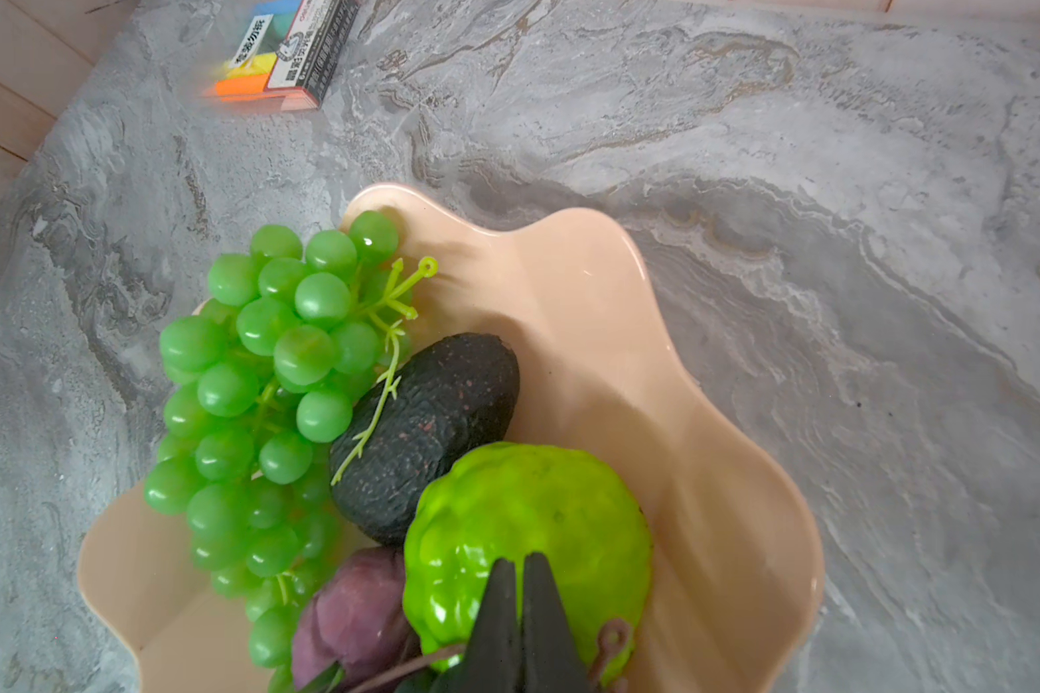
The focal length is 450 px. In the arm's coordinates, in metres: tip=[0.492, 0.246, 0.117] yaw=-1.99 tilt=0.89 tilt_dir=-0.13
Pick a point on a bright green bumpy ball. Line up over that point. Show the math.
Bright green bumpy ball: at (519, 499)
Where the gripper would land: (587, 547)
Gap right in the image ≈ -0.006 m
Gap up in the image ≈ 0.016 m
Image right, in the arm's axes = (cos(yaw), sin(yaw)) = (cos(-1.99), sin(-1.99)) = (-0.407, -0.913)
Image up, in the arm's axes = (-sin(yaw), cos(yaw)) = (0.913, -0.407)
Move = gap right × image right + gap up × image up = -0.006 × (-0.407, -0.913) + 0.016 × (0.913, -0.407) = (0.017, -0.001) m
Goal = tip + move = (0.492, 0.246) + (0.017, -0.001) = (0.509, 0.245) m
Distance to move = √(0.017² + (-0.001)²) = 0.017 m
Lined up before moving (within 0.02 m)? 0.017 < 0.02, so yes
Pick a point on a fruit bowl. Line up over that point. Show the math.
Fruit bowl: at (550, 283)
Where the gripper would land: (587, 547)
Gap right in the image ≈ 0.001 m
Gap up in the image ≈ 0.087 m
Image right, in the arm's axes = (cos(yaw), sin(yaw)) = (cos(-1.99), sin(-1.99)) = (-0.407, -0.913)
Image up, in the arm's axes = (-sin(yaw), cos(yaw)) = (0.913, -0.407)
Move = gap right × image right + gap up × image up = 0.001 × (-0.407, -0.913) + 0.087 × (0.913, -0.407) = (0.079, -0.036) m
Goal = tip + move = (0.492, 0.246) + (0.079, -0.036) = (0.571, 0.210) m
Distance to move = √(0.079² + (-0.036)²) = 0.087 m
Lined up before moving (within 0.02 m)? 0.087 ≥ 0.02, so no
